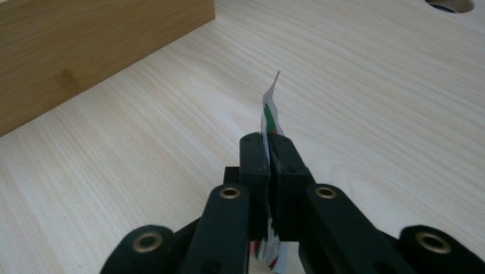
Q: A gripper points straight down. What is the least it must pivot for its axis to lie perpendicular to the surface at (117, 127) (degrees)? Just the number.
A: 0
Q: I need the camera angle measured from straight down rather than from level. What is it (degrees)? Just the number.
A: 33
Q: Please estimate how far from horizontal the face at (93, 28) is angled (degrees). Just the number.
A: 89
